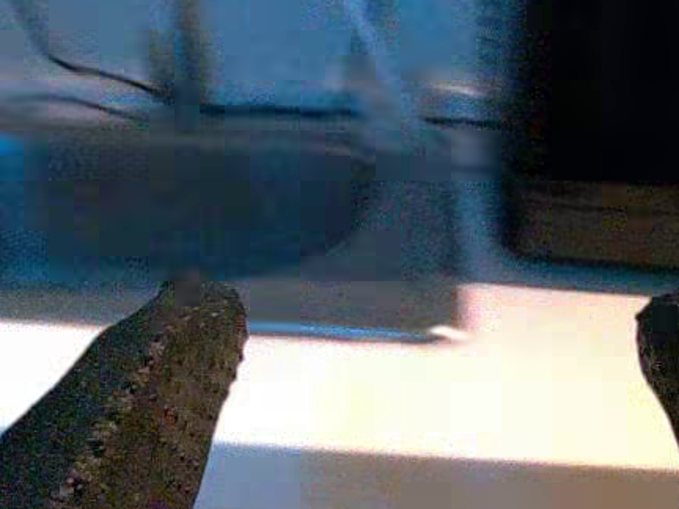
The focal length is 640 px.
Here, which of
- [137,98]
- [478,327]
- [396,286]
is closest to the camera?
[478,327]

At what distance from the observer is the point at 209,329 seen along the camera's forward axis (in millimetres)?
89

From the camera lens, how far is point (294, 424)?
0.706ft

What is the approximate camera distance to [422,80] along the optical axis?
26.22 inches

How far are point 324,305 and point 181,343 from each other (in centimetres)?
21.3

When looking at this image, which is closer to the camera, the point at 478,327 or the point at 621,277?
the point at 478,327

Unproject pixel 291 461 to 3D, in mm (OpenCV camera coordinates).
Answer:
(-15, 68, 209)

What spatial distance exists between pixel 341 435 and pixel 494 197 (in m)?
0.27

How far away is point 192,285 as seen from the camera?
0.303 ft

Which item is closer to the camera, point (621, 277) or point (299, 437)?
point (299, 437)

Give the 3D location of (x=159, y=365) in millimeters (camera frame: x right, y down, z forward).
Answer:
(-20, 13, 74)

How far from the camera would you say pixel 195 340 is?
3.33 inches

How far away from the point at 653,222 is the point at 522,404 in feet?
0.44

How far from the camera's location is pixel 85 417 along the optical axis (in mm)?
65

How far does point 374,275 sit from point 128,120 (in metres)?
0.51

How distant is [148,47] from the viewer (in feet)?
2.29

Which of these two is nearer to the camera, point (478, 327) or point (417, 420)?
point (417, 420)

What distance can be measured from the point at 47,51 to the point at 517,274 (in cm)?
62.1

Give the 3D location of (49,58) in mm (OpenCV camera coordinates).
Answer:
(-320, -217, 726)

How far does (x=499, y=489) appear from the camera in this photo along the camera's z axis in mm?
201

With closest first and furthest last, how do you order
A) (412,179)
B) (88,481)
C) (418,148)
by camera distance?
(88,481) < (412,179) < (418,148)

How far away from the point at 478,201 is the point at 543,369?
216 millimetres

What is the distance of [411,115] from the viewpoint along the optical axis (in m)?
0.57
